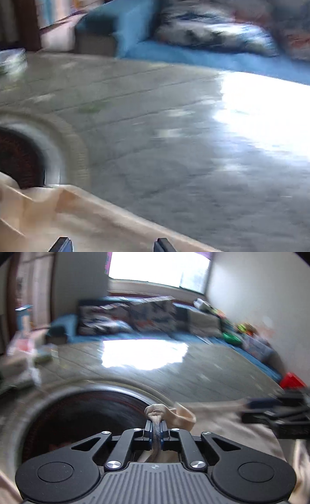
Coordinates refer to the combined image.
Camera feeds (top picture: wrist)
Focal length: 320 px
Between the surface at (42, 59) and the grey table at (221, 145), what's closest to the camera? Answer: the grey table at (221, 145)
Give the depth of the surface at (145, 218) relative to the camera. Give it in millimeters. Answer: 227 millimeters
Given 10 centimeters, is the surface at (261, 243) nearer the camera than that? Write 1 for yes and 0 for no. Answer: 0
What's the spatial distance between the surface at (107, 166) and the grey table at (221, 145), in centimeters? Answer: 11.2 centimeters
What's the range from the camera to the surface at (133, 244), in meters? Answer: 0.201 meters
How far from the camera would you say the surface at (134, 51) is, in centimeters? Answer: 143.8 centimeters
